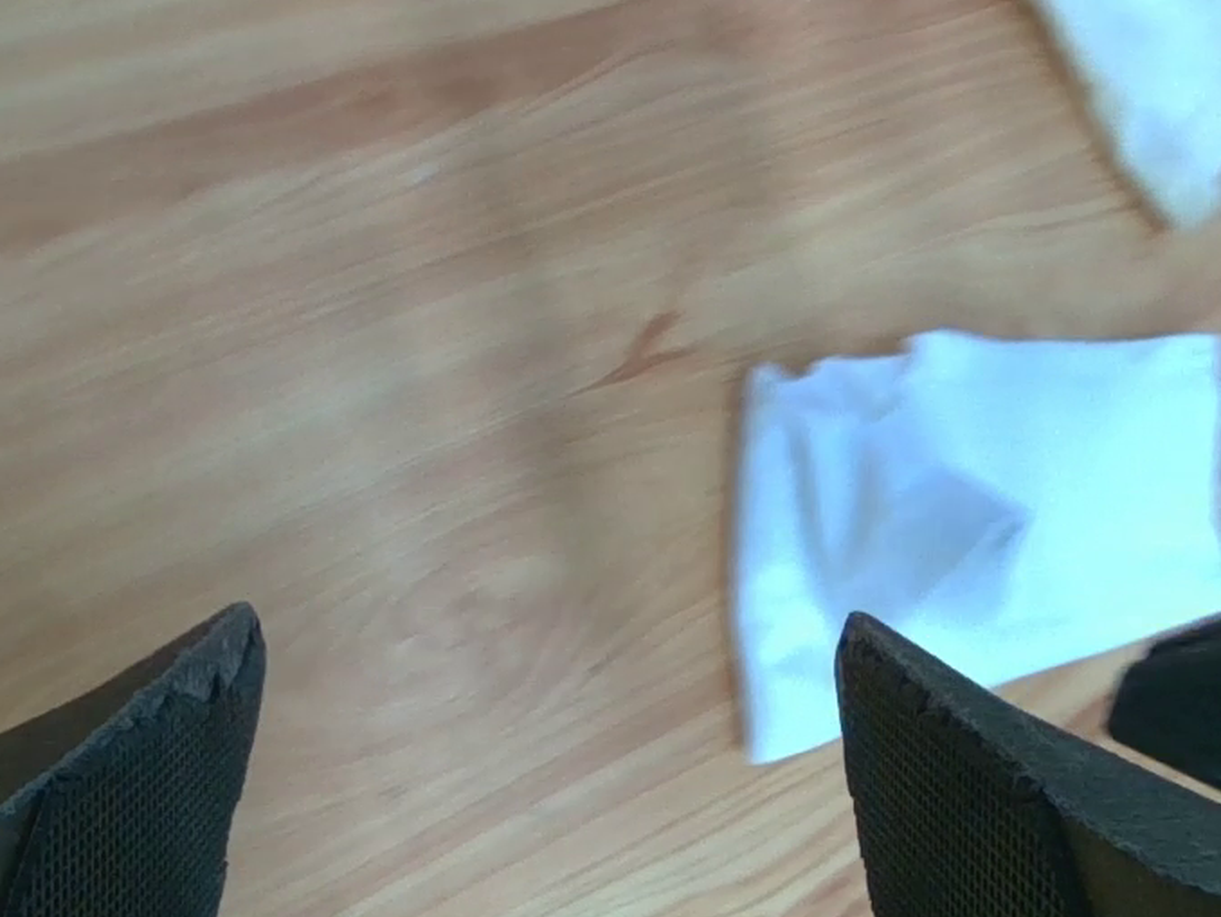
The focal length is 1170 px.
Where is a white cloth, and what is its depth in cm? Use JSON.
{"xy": [980, 476], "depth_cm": 29.0}
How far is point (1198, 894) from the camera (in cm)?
6.8
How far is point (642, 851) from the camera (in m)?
0.253
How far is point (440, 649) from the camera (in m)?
0.231
